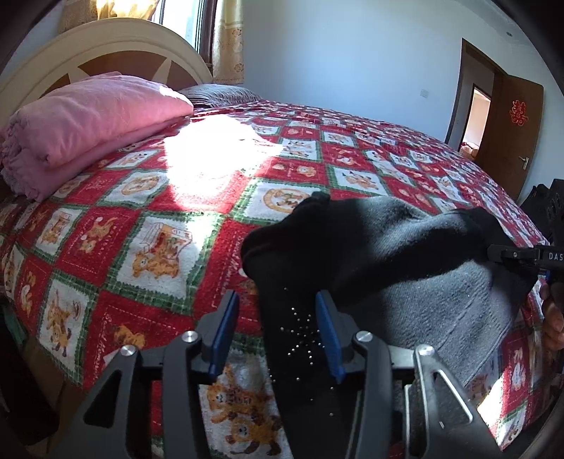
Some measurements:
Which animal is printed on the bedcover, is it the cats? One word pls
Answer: Bears
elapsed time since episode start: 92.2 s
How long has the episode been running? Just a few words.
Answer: 92.2 seconds
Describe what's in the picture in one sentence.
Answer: Black grippers are holding a dark garment above a bed with a red, teddy-bear-patterned cover, with a folded pink bundle on the left and an open door in the back right.
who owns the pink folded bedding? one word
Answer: Unknown
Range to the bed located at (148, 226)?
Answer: ~180 mm.
